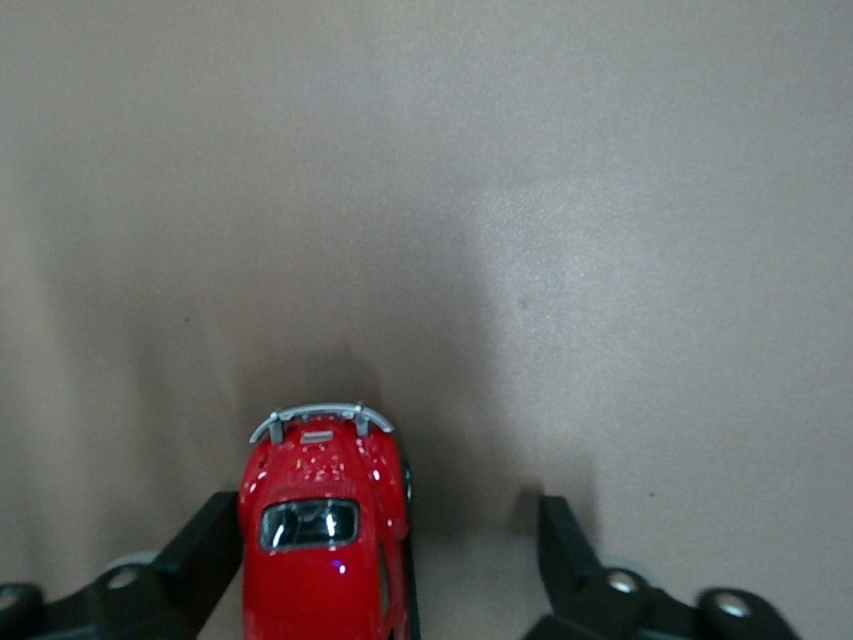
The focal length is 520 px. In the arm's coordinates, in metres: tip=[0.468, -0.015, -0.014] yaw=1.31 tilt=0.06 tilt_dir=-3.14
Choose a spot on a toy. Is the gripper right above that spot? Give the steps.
Toy: pixel (323, 535)
Where the gripper would land: (395, 509)
Error right in the image: about -0.013 m
Error up in the image: about 0.014 m (as if seen from straight overhead; perspective puts the point's pixel below the landing spot)
Image right, in the arm's axes = (cos(yaw), sin(yaw)) = (cos(1.31), sin(1.31)) = (0.258, 0.966)
Image up, in the arm's axes = (-sin(yaw), cos(yaw)) = (-0.966, 0.258)
Move = error right * image right + error up * image up = -0.013 * (0.258, 0.966) + 0.014 * (-0.966, 0.258) = (-0.017, -0.009) m
Target = tip + move = (0.468, -0.015) + (-0.017, -0.009) = (0.451, -0.024) m
Length of the move = sqrt((-0.017)^2 + (-0.009)^2) = 0.019 m
Lined up (within 0.02 m)? 0.019 < 0.02, so yes
